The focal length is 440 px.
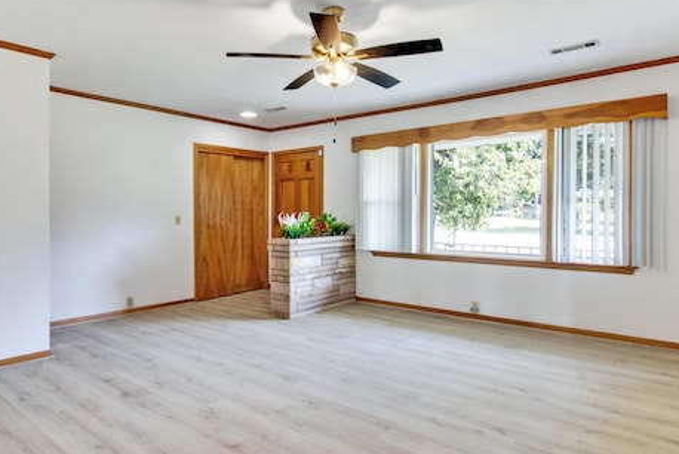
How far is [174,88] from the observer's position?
4.80 meters

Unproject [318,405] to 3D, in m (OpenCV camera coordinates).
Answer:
(-0.14, 1.17, 2.86)

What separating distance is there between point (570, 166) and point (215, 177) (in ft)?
15.2

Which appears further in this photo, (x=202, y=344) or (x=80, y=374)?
(x=202, y=344)

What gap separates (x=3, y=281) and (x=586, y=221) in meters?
5.20

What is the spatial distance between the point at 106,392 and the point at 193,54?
2776 millimetres

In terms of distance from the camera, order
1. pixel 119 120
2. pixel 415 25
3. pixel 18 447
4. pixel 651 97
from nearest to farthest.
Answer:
pixel 18 447, pixel 415 25, pixel 651 97, pixel 119 120

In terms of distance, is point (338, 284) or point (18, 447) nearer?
point (18, 447)

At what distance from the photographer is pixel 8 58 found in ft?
11.6

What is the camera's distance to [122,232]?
534cm

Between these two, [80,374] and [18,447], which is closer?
[18,447]

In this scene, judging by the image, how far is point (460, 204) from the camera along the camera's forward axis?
5301 mm

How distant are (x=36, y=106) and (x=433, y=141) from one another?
4075 millimetres

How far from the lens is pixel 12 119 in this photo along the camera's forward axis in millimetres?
3553

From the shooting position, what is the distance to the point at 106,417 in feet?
8.77

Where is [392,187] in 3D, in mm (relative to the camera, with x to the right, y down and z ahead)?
(689, -517, 5712)

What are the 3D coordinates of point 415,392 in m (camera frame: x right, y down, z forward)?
(0.54, 1.16, 3.06)

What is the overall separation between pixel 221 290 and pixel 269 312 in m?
1.38

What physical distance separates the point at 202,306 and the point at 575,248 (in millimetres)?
4531

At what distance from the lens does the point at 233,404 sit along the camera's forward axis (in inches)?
113

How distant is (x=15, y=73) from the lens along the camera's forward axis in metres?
3.56

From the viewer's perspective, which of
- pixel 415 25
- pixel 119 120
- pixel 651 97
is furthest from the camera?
pixel 119 120

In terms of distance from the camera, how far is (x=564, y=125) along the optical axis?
4.39 m
